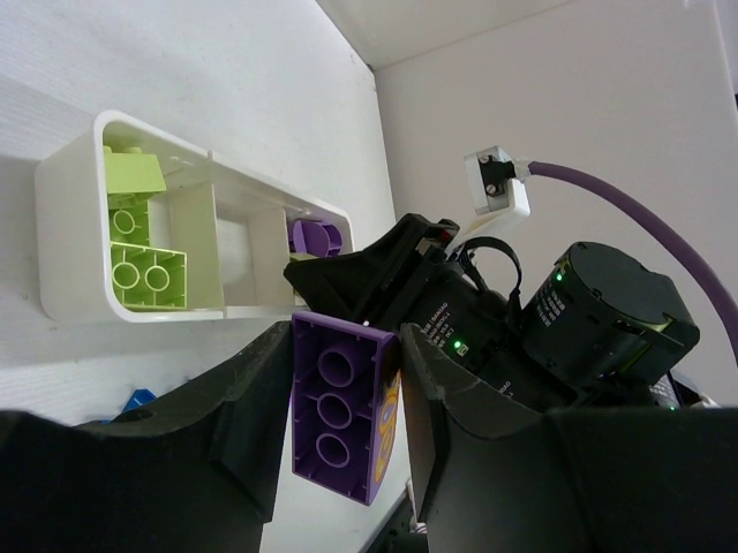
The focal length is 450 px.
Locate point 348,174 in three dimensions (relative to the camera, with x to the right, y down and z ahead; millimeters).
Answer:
(-32, -152, 632)

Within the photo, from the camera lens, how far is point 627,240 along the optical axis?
2.348 feet

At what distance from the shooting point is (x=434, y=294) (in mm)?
280

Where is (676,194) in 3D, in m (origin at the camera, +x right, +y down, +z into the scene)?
(0.474, -0.138, 0.694)

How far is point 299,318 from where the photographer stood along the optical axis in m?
0.140

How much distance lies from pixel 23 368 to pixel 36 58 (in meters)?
0.162

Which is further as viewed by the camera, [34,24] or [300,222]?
[300,222]

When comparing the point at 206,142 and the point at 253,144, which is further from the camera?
the point at 253,144

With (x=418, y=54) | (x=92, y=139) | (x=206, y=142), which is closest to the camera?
(x=92, y=139)

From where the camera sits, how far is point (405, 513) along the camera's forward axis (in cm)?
59.5

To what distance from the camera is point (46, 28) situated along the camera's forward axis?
0.801 ft

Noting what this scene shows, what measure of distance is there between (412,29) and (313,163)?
407 mm

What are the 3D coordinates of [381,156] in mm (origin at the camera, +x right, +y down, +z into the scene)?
(17, -224, 796)

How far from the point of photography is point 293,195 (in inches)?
13.59

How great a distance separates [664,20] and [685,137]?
7.53 inches

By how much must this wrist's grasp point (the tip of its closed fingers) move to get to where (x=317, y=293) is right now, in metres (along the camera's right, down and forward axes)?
(-0.032, -0.009, 0.171)

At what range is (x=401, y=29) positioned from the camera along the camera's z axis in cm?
76.7

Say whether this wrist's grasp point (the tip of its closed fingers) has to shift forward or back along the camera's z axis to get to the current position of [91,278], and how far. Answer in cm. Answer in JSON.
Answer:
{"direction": "forward", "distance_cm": 4.3}

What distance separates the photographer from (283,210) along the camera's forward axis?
367 mm

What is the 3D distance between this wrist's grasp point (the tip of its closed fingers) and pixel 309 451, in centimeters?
4.6

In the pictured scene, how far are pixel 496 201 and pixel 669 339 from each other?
0.383 feet

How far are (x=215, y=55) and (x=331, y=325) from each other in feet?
1.127

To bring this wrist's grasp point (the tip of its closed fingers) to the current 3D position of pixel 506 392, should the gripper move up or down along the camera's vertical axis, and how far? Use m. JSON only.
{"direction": "down", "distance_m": 0.047}

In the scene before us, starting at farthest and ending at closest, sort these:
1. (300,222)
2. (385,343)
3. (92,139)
(300,222)
(92,139)
(385,343)

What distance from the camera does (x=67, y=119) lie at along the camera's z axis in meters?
0.247

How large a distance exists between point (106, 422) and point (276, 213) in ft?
0.639

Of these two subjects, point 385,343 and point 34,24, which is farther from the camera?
point 34,24
